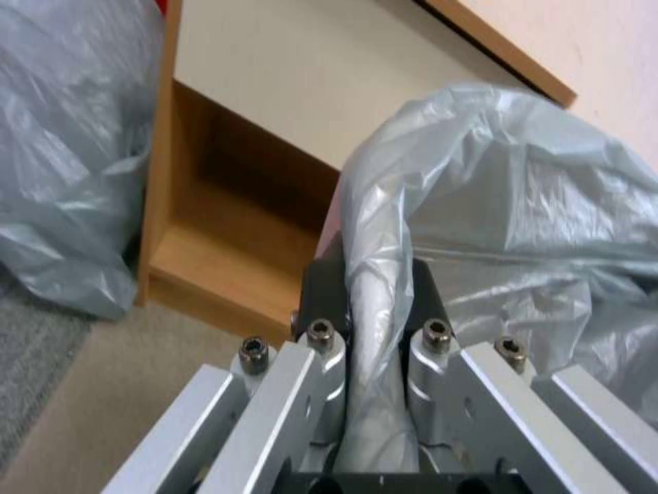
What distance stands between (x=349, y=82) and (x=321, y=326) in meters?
0.27

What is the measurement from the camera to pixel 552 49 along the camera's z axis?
628 millimetres

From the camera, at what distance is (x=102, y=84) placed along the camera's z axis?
390 mm

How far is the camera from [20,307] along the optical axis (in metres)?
0.41

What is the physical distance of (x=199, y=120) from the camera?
0.49 metres

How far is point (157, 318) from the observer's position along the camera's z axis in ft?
1.56

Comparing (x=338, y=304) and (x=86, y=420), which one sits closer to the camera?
(x=338, y=304)

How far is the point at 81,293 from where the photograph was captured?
1.313ft

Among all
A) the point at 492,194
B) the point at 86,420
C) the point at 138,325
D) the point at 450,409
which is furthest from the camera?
the point at 138,325

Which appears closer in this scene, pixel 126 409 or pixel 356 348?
pixel 356 348

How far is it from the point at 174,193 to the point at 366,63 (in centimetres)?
30.1

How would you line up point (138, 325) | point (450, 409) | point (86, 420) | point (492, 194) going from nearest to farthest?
1. point (450, 409)
2. point (492, 194)
3. point (86, 420)
4. point (138, 325)

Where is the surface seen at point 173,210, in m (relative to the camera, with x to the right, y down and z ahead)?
(-0.229, -0.039, 0.491)

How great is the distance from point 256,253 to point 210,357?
0.458ft

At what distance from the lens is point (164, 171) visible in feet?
1.29

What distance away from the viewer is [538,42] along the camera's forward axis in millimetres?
623

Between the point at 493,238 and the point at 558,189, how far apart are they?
0.03 m

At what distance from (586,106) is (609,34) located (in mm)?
101

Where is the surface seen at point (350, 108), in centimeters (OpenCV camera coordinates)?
(2.2, -10.4, 33.8)

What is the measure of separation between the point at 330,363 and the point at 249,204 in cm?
54.7

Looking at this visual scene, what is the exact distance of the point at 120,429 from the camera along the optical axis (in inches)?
14.96

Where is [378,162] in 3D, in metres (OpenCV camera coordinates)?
(0.018, -0.022, 0.121)

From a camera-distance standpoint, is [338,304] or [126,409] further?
[126,409]
